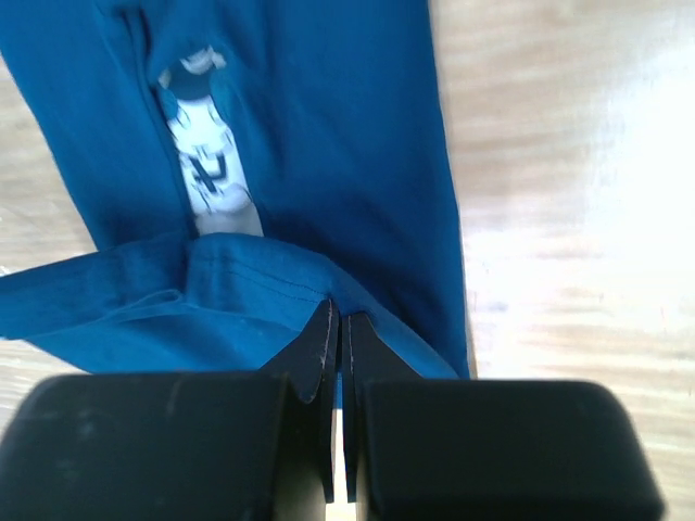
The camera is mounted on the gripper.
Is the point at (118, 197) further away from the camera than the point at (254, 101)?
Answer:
Yes
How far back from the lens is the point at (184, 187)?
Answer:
0.24 meters
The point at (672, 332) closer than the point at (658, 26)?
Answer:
No
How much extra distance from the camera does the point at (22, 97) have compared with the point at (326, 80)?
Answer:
0.07 meters
